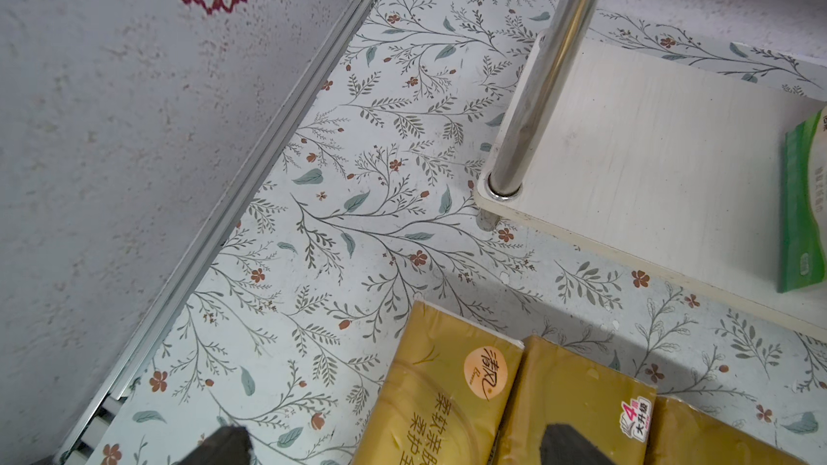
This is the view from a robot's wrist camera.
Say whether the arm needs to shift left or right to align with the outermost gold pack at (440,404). Pretty sure it's right.
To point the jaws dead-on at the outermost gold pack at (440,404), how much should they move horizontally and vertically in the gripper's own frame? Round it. Move the gripper 2 centimetres right and 9 centimetres down.
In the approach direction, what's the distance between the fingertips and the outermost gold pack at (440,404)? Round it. About 9 centimetres, forward only.
